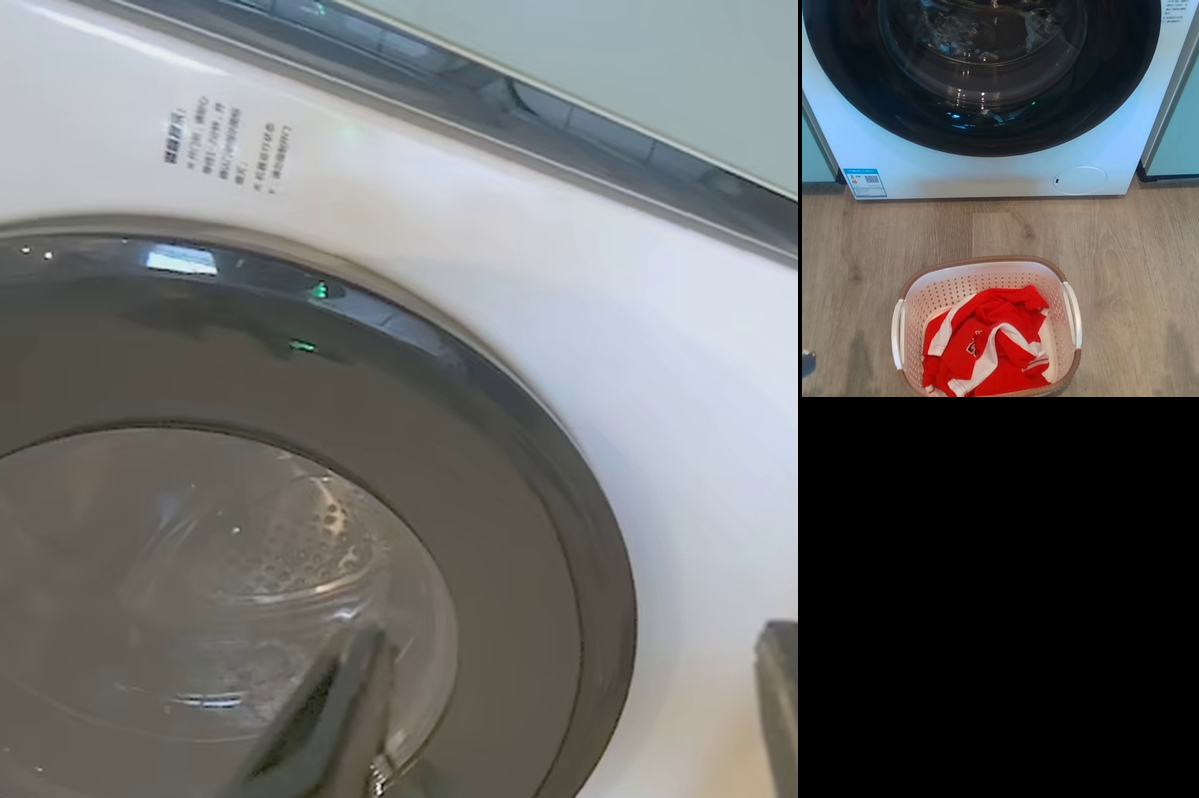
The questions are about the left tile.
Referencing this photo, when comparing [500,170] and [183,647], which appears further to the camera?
[183,647]

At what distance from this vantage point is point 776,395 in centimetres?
48.5

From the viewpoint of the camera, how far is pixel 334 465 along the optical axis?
46.1 centimetres

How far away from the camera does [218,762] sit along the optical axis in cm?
57.0

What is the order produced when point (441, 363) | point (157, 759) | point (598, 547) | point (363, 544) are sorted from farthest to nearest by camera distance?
point (157, 759) > point (363, 544) > point (598, 547) > point (441, 363)

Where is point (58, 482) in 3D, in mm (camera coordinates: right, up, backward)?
(-170, -44, -489)

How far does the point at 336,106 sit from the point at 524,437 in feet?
0.551

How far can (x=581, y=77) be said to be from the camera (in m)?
0.430

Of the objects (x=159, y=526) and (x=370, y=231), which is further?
(x=159, y=526)

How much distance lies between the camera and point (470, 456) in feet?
1.461

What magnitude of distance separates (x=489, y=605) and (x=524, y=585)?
0.025 metres

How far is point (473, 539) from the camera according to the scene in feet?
1.561

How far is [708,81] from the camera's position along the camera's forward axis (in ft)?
1.423

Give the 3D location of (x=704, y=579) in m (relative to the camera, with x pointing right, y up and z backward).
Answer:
(0.185, -0.110, -0.529)

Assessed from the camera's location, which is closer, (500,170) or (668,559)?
(500,170)

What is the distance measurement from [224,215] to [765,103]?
26.3 cm

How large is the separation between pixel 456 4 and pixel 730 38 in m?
0.131

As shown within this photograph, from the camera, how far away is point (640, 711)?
568mm

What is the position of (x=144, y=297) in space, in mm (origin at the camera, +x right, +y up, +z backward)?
(-104, 41, -406)

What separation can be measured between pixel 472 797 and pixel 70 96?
0.434 m

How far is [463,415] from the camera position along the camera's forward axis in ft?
1.417

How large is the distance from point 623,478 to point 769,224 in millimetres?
158

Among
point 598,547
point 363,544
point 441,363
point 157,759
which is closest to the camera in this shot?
point 441,363
